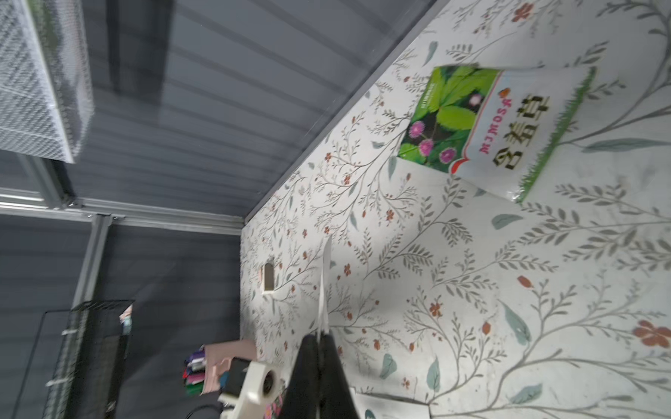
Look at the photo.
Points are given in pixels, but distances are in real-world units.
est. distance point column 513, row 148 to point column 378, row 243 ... 176 mm
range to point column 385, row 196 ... 345 mm
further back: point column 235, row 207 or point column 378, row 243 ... Point column 235, row 207
